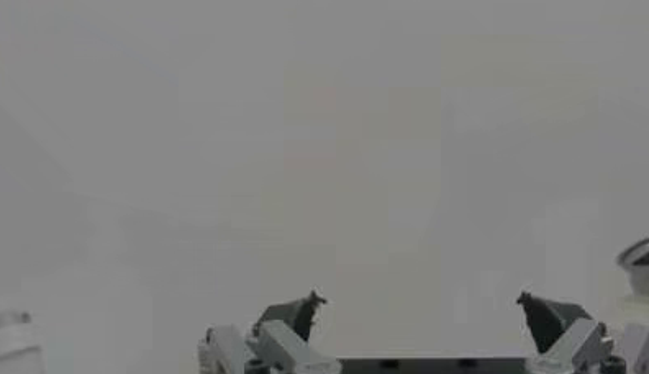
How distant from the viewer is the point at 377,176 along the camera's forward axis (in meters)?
0.63

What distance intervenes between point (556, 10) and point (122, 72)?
52.0 cm

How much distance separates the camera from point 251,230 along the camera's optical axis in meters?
0.66

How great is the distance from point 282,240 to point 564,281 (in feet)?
1.10

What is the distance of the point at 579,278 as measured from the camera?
1.961ft

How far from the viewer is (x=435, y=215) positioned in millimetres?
622

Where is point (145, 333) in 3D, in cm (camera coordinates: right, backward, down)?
(-21.2, -67.7, 17.6)

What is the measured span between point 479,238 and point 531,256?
2.55 inches

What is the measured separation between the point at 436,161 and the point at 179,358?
387mm

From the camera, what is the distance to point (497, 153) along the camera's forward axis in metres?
0.61

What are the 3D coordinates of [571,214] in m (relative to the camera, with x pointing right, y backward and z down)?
(0.288, -0.599, 0.032)

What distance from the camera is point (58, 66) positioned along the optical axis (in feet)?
2.24

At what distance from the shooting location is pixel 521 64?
1.987ft

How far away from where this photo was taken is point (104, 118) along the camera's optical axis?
0.68 metres

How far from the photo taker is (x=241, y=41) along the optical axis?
65.2cm

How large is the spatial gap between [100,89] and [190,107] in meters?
0.11

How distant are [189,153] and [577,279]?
481mm

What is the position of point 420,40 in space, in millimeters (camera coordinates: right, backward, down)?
(113, -622, -172)
